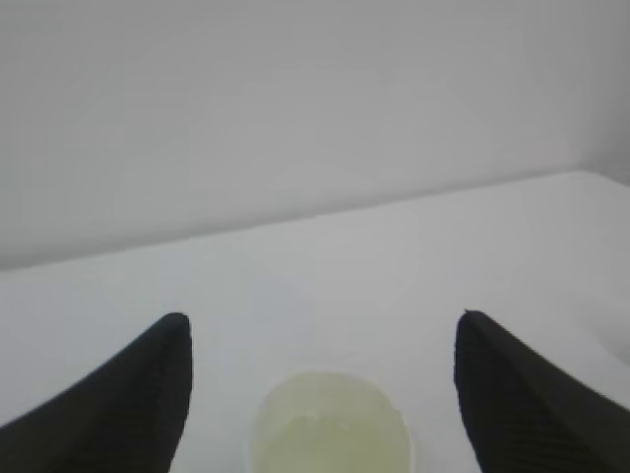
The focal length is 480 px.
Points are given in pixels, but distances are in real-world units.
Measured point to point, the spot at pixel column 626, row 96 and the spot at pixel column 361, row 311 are 60.6 centimetres apart.
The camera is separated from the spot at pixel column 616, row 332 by 40.4 centimetres.
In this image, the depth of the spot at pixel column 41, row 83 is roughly 39.3 centimetres.
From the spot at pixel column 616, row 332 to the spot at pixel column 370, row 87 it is 32.8 centimetres.
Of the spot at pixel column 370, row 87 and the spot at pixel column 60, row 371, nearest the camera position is the spot at pixel column 60, row 371.
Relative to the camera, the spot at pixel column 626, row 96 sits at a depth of 73.3 centimetres.
